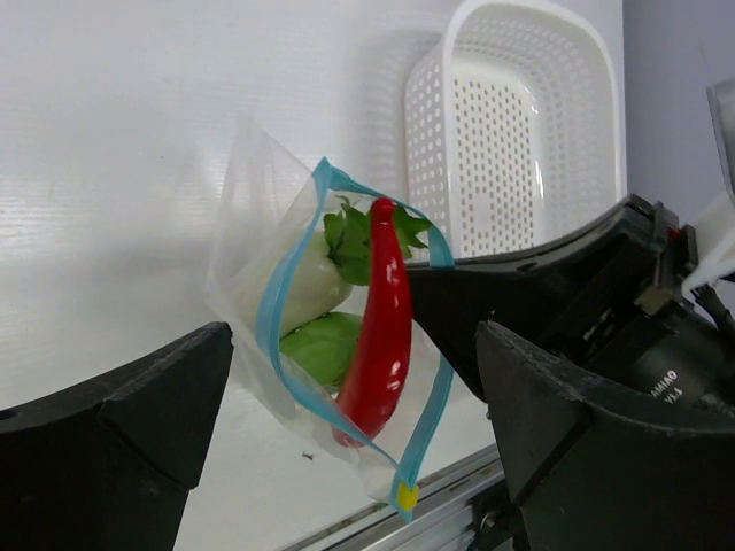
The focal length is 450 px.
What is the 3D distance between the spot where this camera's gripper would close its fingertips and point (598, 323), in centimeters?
9.3

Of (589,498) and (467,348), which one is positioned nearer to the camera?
(589,498)

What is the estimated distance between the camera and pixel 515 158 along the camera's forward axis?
1.626 feet

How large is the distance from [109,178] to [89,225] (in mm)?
34

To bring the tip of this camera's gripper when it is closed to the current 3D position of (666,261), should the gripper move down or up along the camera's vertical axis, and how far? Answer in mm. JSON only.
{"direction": "up", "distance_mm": 23}

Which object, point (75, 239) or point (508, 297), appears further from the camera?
point (75, 239)

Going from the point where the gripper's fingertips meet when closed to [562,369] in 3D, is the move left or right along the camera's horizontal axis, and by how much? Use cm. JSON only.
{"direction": "right", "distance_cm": 4.9}

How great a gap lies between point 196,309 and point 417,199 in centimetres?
20.5

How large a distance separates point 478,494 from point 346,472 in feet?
0.614

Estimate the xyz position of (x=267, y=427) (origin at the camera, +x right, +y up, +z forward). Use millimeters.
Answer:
(-84, -118, 364)

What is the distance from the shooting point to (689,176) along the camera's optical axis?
0.598 m

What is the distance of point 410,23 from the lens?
1.357 feet

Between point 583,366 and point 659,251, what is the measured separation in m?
0.047

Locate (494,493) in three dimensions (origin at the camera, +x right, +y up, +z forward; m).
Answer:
(0.143, -0.244, 0.515)

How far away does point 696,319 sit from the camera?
162 mm

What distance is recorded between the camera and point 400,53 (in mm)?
409

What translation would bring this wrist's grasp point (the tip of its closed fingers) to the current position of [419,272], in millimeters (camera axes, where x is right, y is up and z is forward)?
(29, 21, 66)

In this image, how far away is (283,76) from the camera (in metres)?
0.352

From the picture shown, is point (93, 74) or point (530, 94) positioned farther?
point (530, 94)

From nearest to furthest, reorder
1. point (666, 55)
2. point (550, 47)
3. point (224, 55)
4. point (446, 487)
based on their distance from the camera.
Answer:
point (224, 55) → point (550, 47) → point (446, 487) → point (666, 55)

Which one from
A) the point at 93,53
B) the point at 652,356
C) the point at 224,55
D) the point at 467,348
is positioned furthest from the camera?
the point at 224,55

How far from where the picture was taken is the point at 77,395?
0.285ft

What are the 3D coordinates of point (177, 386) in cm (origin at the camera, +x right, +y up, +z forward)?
(-4.7, -2.6, 10.9)

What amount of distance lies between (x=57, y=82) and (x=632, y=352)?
34.2 centimetres

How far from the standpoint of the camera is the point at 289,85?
14.01 inches

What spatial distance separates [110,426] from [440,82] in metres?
0.329

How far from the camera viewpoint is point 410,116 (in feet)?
1.300
